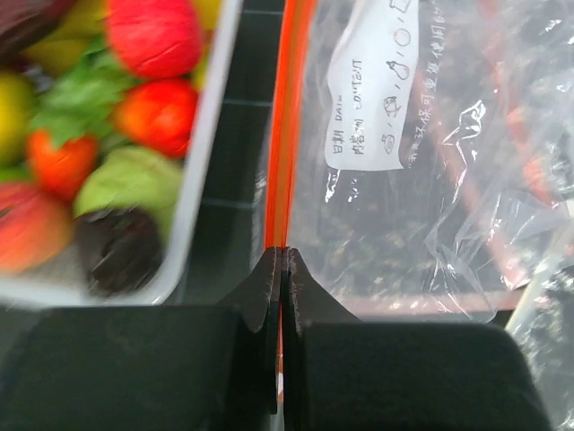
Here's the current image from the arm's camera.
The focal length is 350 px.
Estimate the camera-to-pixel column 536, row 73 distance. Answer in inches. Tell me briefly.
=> The camera sees pixel column 536, row 73 at a depth of 11.5 inches.
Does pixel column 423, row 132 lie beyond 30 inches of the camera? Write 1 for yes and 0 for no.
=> 0
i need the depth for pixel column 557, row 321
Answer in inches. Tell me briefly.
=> The estimated depth of pixel column 557, row 321 from the camera is 11.4 inches.
